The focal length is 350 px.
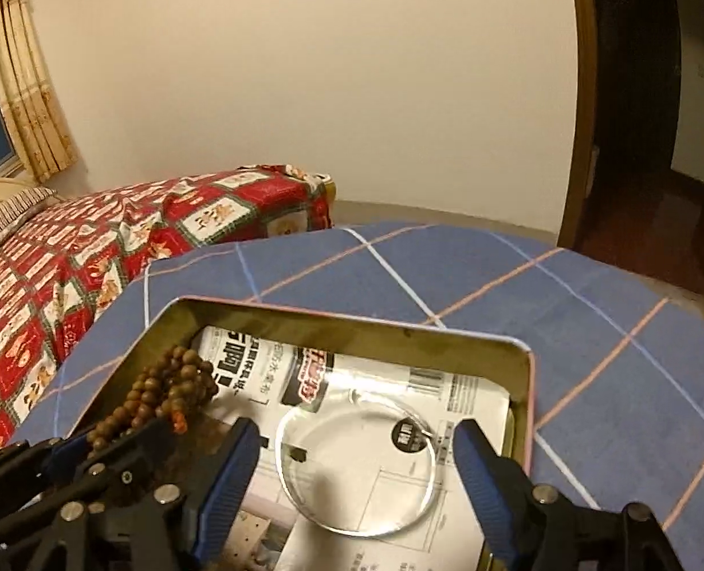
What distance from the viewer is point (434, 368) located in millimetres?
164

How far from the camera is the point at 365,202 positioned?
1.467 m

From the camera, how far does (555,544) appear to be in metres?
0.048

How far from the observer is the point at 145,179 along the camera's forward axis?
1.948m

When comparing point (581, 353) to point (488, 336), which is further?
point (581, 353)

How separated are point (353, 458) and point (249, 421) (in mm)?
65

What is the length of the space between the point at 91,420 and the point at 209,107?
169.5cm

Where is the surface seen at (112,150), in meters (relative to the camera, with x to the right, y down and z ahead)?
(-1.584, -0.974, 1.837)

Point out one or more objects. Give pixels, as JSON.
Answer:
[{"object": "tin box", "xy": [525, 379]}, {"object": "silver wire bangle", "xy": [358, 463]}]

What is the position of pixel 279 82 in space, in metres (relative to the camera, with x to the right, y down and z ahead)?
(-0.290, -0.844, 1.249)

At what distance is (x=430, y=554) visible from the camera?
10.6 centimetres

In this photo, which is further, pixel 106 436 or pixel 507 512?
pixel 106 436

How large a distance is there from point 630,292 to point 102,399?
0.336m

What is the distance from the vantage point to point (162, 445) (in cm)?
12.2

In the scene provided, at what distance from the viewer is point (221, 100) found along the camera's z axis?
1.393m

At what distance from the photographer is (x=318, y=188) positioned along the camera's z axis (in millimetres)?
528

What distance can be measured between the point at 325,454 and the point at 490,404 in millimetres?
83

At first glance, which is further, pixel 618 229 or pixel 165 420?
pixel 618 229
